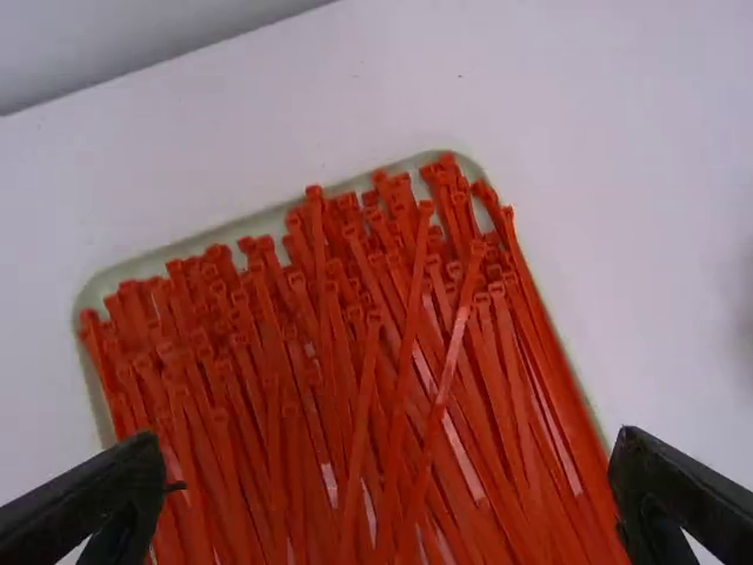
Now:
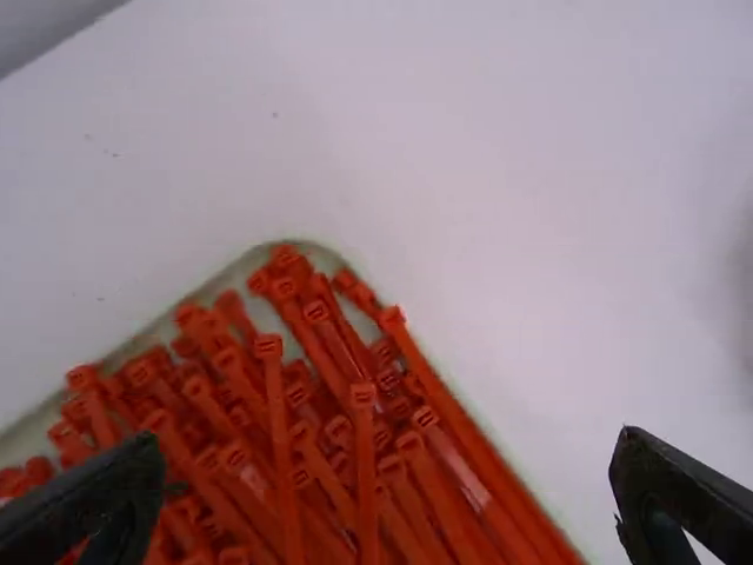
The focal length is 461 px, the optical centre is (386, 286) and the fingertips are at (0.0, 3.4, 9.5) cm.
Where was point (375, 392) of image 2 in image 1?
[484, 250]
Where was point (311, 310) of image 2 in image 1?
[455, 195]
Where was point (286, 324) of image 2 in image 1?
[438, 201]
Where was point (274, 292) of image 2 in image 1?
[437, 178]
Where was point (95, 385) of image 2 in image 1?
[319, 198]
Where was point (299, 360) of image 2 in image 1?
[439, 226]
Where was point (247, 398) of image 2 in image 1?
[405, 235]
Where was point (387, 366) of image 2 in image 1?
[492, 245]
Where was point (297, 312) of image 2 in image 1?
[446, 195]
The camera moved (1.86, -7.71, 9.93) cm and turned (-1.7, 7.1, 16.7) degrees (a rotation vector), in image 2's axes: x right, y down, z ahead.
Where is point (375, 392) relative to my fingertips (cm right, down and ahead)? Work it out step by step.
In image 1: (484, 250)
Lens distortion: small
Without the rotation = (484, 250) rotated by (1.7, -7.1, -16.7) degrees = (410, 219)
Shift in y = 219 - 392 = -173 px
Pixels from centre = 219 - 286 = -67 px
Depth = (focal length * move down - pixels from centre * move ahead) / shift = (461 * (-7.71) - (-67) * 9.93) / (-173) = (-3554.31 - (-665.31)) / (-173) = -2889 / (-173) = 16.7 cm
Right of the camera = (x - centre x) * depth / focal length = (375 - 386) * 16.7 / 461 = -0.4 cm
Down from the camera = (y - centre y) * depth / focal length = (392 - 286) * 16.7 / 461 = 3.8 cm
From the fingertips = (right, down, depth) - fingertips = (-0.4, 3.8, 16.7) - (0.0, 3.4, 9.5) = (-0.4, 0.4, 7.2) cm
Between the fingers? no
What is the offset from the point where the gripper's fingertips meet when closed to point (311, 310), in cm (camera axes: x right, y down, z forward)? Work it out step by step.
In image 1: (455, 195)
Lens distortion: small
Without the rotation = (455, 195) rotated by (1.7, -7.1, -16.7) degrees = (368, 174)
Shift in y = 174 - 310 = -136 px
Pixels from centre = 174 - 286 = -112 px
Depth = (focal length * move down - pixels from centre * move ahead) / shift = (461 * (-7.71) - (-112) * 9.93) / (-136) = (-3554.31 - (-1112.16)) / (-136) = -2442.15 / (-136) = 18.0 cm
Right of the camera = (x - centre x) * depth / focal length = (311 - 386) * 18.0 / 461 = -2.9 cm
Down from the camera = (y - centre y) * depth / focal length = (310 - 286) * 18.0 / 461 = 0.9 cm
From the fingertips = (right, down, depth) - fingertips = (-2.9, 0.9, 18.0) - (0.0, 3.4, 9.5) = (-2.9, -2.5, 8.5) cm
Between the fingers? no
